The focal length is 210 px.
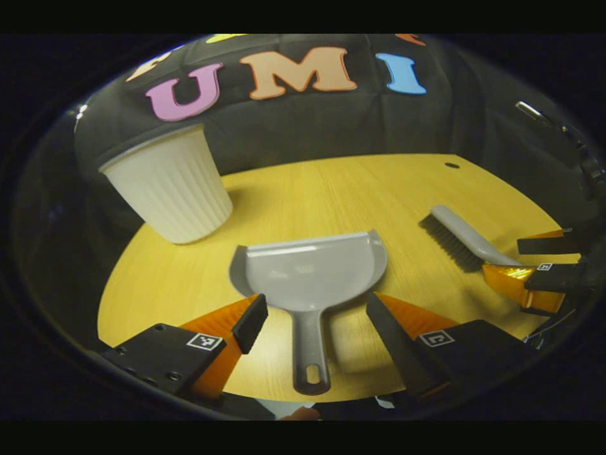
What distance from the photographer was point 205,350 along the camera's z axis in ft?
0.20

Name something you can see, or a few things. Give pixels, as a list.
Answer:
- grey dustpan (308, 272)
- grey broom (466, 237)
- white ribbed garbage bin (169, 186)

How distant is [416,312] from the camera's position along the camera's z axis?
0.09 metres

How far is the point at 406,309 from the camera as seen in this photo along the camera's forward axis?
9.9cm

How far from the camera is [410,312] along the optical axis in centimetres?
9.4

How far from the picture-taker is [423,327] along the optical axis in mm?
77

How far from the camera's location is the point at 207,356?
2.27 inches

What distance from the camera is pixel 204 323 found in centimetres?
8.9
